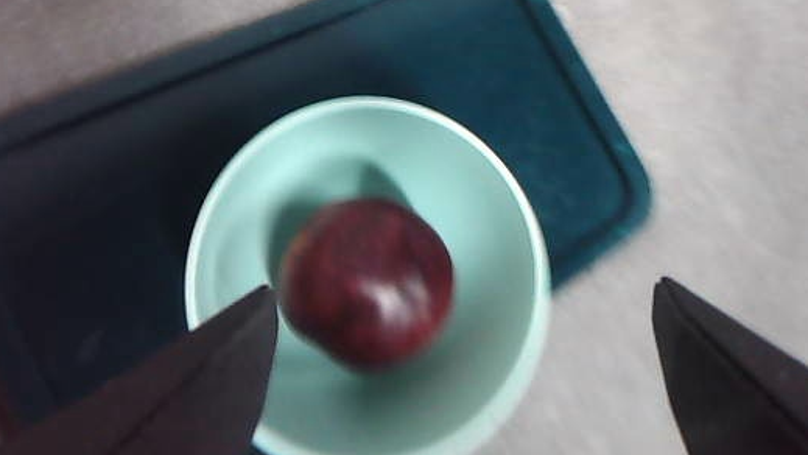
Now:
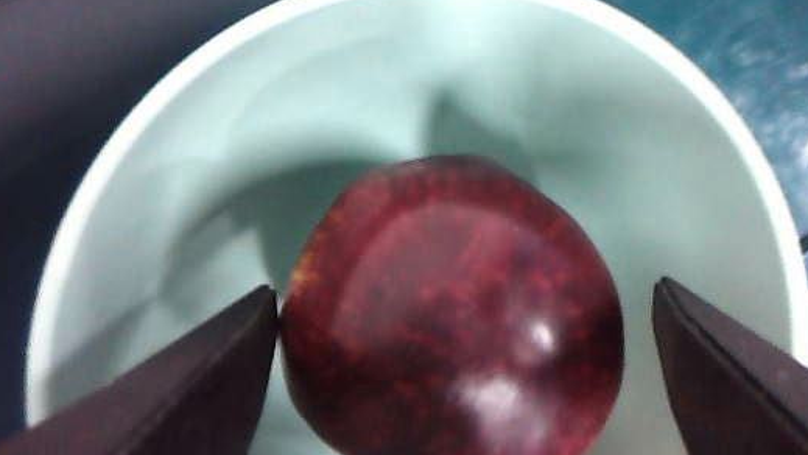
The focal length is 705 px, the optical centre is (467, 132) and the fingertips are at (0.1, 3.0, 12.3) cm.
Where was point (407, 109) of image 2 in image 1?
[345, 171]
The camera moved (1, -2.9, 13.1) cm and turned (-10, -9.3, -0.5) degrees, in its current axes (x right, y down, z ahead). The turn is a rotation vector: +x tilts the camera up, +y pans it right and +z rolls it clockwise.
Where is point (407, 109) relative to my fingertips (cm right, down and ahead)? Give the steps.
Same point in image 1: (345, 171)
Lens distortion: small
Corrected for the turn = (345, 171) rotated by (10, 9.3, 0.5) degrees = (461, 47)
Disparity in y = 47 - 109 = -62 px
Pixels from centre = 47 - 132 = -85 px
Depth = (focal length · move down - pixels from centre · move ahead) / disparity = (705 · (-2.9) - (-85) · 13.1) / (-62) = (-2044.5 - (-1113.5)) / (-62) = -931 / (-62) = 15.0 cm
Right of the camera = (x - centre x) · depth / focal length = (407 - 467) · 15.0 / 705 = -1.3 cm
Down from the camera = (y - centre y) · depth / focal length = (109 - 132) · 15.0 / 705 = -0.5 cm
Offset = (right, down, depth) - fingertips = (-1.3, -0.5, 15.0) - (0.1, 3.0, 12.3) = (-1.4, -3.5, 2.7) cm
Between the fingers? no
